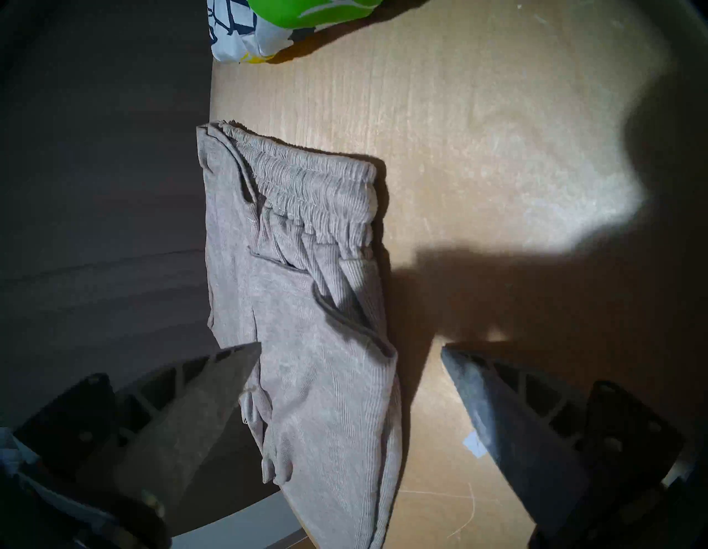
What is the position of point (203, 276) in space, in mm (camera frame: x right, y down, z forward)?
(-584, 17, 1037)

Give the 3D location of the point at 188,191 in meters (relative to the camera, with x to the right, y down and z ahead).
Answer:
(-0.543, -0.274, 0.852)

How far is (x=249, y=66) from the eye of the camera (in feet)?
0.77

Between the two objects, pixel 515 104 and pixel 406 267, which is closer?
pixel 515 104

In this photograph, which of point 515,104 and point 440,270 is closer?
point 515,104

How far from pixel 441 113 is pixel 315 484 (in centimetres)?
35.3

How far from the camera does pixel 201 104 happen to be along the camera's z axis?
2.415 ft

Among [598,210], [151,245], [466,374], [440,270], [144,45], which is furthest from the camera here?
[151,245]

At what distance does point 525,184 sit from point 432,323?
7.0 centimetres

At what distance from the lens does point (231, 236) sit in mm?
305

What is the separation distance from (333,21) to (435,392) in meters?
0.18

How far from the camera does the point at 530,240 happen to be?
0.09 metres

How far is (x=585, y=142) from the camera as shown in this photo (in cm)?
6.6

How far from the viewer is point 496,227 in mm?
94

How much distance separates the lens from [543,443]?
5.2 cm

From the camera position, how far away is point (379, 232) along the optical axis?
14.1cm

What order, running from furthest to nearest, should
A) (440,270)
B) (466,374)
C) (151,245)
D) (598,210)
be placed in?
(151,245) → (440,270) → (466,374) → (598,210)

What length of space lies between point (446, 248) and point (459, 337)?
0.128ft

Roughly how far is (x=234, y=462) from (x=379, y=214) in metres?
2.30

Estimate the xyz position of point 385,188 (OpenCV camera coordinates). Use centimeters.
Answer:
(1.7, -4.2, 13.2)

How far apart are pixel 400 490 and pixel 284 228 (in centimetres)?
19.8

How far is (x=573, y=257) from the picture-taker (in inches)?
2.96

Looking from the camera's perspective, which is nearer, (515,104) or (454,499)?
(515,104)
